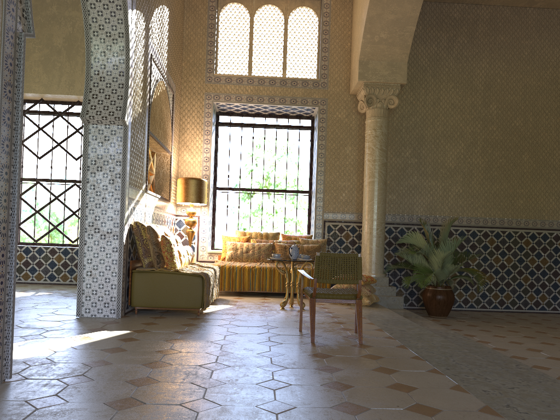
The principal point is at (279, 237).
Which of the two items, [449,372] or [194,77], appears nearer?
[449,372]

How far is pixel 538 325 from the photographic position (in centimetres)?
1102

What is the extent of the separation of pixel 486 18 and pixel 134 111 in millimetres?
10234

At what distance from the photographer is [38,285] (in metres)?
12.4

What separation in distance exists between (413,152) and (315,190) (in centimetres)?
284

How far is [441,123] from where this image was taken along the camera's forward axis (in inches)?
516

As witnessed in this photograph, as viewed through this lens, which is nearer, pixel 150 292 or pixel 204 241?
pixel 150 292

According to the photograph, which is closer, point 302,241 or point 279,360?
point 279,360

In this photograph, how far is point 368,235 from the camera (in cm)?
1212

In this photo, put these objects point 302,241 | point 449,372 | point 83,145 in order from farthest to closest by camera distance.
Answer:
point 302,241
point 83,145
point 449,372

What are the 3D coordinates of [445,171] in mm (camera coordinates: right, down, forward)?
(4479, -1776, 13112)

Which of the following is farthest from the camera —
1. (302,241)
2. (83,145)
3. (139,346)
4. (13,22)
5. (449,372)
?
(302,241)

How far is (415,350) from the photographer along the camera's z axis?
20.2 feet

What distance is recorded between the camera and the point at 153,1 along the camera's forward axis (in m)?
9.37

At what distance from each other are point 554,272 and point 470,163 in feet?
12.4

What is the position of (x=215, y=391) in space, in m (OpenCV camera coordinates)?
(-0.56, 1.34, 4.21)

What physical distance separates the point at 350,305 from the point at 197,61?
7552mm

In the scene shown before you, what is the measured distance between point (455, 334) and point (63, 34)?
11985 mm

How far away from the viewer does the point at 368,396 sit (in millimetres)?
4221

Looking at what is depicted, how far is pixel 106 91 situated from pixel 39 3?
281 inches

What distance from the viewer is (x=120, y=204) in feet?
25.5

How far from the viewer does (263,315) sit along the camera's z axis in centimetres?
861

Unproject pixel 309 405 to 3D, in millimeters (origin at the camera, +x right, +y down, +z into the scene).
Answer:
(243, 1371, 3941)
